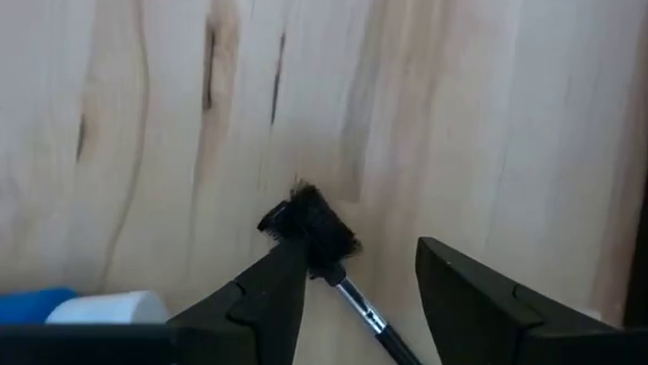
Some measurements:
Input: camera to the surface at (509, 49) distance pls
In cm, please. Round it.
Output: 12
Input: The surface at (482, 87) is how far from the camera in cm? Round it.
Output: 12
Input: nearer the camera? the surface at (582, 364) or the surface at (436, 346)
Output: surface at (582, 364)
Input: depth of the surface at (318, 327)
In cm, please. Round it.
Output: 12
